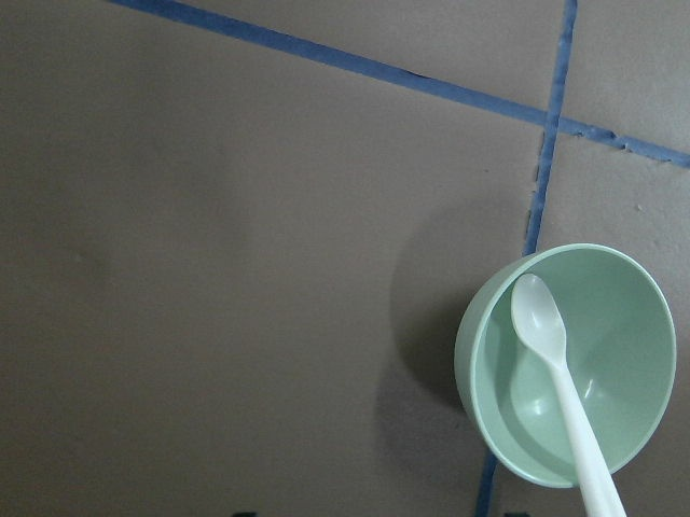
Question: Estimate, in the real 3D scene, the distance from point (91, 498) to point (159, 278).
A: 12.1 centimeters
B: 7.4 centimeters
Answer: A

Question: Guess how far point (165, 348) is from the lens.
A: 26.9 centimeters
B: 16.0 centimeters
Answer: A

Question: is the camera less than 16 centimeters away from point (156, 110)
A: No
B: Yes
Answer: A

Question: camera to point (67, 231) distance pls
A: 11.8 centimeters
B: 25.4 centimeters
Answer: B

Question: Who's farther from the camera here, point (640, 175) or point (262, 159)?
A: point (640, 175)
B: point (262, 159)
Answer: A

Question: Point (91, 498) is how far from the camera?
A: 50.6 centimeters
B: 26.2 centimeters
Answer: B

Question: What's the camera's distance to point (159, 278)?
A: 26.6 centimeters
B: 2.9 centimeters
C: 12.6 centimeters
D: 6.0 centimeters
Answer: A

